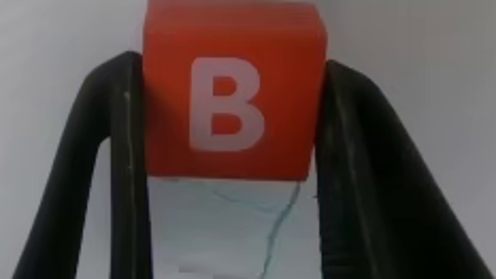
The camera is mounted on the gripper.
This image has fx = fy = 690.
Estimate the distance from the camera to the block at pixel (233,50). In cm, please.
Close to 11.1cm.
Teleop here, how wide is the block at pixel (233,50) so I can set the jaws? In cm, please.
It's about 2.9cm across.
